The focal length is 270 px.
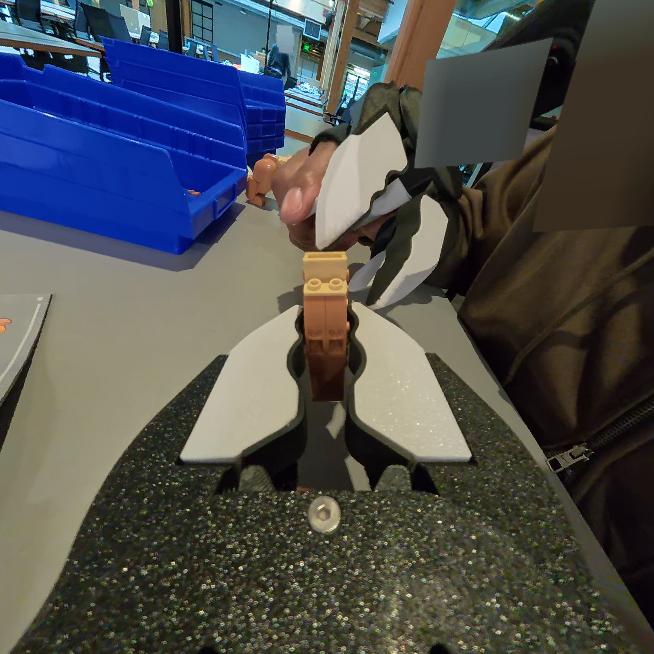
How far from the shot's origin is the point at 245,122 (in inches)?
20.85

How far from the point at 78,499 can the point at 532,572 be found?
0.177 metres

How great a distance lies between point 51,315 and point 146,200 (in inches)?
4.87

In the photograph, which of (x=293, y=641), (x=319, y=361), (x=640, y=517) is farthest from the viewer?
(x=640, y=517)

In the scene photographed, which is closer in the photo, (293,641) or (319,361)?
(293,641)

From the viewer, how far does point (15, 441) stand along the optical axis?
0.458 ft

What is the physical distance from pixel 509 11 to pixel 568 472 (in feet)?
19.202

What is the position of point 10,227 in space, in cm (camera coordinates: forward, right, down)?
(25.7, -29.7, -9.4)

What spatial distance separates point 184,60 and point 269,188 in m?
0.313

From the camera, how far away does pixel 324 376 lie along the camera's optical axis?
117mm

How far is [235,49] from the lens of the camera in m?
4.832

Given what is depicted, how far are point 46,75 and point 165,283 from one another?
361 mm

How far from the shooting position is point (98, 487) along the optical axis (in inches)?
5.30

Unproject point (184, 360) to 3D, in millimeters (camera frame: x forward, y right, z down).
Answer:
(201, -104, 25)

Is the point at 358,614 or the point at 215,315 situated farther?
the point at 215,315

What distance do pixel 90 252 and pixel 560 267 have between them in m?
0.423

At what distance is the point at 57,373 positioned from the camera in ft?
0.557

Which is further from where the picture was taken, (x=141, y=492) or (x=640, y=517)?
(x=640, y=517)

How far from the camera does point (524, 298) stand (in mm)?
256

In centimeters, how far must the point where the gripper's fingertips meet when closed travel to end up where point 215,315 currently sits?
13.8

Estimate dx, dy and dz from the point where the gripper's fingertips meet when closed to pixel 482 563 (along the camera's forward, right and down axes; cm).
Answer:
(-10.0, 2.6, 4.7)

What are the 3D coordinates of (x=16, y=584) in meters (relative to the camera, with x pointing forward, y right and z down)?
(0.106, -0.121, 0.100)

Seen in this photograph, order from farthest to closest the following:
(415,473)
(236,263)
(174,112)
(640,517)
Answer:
1. (174,112)
2. (236,263)
3. (640,517)
4. (415,473)

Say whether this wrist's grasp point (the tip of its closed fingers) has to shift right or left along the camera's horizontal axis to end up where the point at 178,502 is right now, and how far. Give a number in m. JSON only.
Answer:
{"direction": "left", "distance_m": 0.029}

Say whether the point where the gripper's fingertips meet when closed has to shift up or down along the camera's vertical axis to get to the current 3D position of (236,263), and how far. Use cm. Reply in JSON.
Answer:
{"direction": "up", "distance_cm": 6.3}

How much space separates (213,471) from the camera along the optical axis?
61 mm

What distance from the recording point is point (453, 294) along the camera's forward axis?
40.5 centimetres
